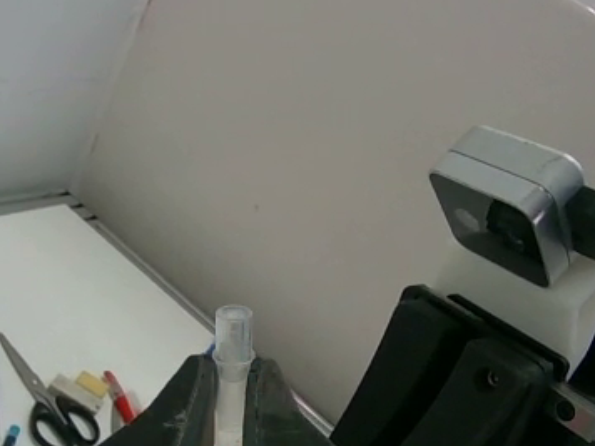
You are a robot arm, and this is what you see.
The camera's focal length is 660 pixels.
So how far away from us is the spot at (x=401, y=196) in this picture?
Approx. 81.7 cm.
how far away is the spot at (x=2, y=244) from the camera in this shot
Approx. 75.4 cm.
Checking: how far is the spot at (x=306, y=24) from my camera right now?
Approx. 82.6 cm.
